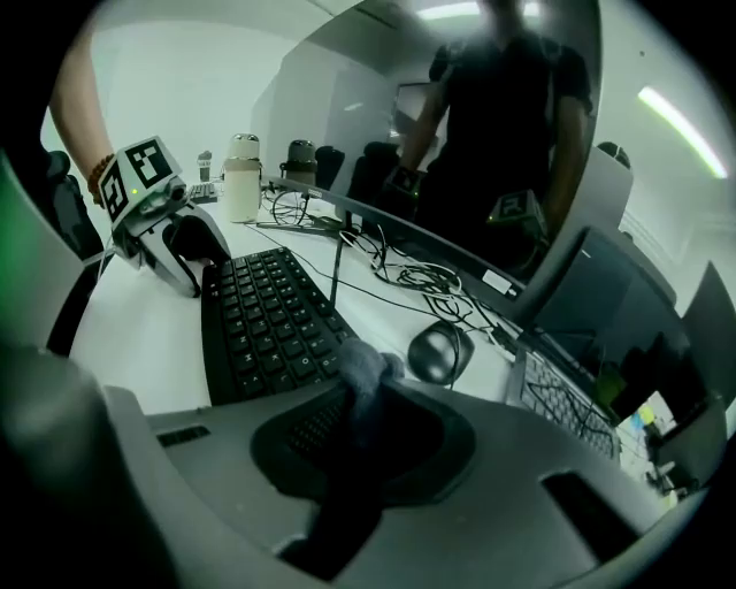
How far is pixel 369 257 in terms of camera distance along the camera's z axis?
36.1 centimetres

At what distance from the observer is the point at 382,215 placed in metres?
0.189

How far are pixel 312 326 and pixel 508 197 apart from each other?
0.642 feet

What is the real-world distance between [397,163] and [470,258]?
0.403 feet

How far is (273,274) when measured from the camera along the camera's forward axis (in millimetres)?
196

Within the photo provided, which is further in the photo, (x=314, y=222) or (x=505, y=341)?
(x=314, y=222)

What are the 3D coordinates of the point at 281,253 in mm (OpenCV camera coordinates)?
(-128, -55, 238)

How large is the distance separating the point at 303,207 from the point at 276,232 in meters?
0.257

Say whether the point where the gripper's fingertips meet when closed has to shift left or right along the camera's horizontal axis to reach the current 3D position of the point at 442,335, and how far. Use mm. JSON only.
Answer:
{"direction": "right", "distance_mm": 88}

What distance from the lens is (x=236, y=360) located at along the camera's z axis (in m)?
0.110

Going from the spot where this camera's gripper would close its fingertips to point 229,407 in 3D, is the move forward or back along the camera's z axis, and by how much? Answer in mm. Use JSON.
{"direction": "back", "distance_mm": 59}

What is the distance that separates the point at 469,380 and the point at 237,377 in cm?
22.6

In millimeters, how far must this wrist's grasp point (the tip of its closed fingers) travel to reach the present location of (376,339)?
85

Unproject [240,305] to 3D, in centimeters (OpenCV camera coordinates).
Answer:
(-12.9, 1.5, 15.3)

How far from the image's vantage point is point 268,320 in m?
0.147

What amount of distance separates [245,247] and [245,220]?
164mm

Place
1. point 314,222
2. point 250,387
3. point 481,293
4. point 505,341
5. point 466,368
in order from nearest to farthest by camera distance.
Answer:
point 250,387
point 466,368
point 505,341
point 481,293
point 314,222

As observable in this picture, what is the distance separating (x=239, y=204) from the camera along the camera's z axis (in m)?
0.342

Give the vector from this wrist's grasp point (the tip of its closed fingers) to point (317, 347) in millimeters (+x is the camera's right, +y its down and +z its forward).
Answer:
(-33, -6, 28)

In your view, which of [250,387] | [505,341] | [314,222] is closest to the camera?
[250,387]

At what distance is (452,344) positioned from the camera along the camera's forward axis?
0.167 metres

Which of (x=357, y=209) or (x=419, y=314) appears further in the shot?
(x=419, y=314)

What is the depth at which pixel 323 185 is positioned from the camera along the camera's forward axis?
0.251m

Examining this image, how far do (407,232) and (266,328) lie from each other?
0.542 feet

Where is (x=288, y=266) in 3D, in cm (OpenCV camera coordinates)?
(-10.4, -3.2, 21.2)

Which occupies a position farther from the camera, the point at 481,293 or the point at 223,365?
the point at 481,293

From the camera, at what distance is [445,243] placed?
0.489ft
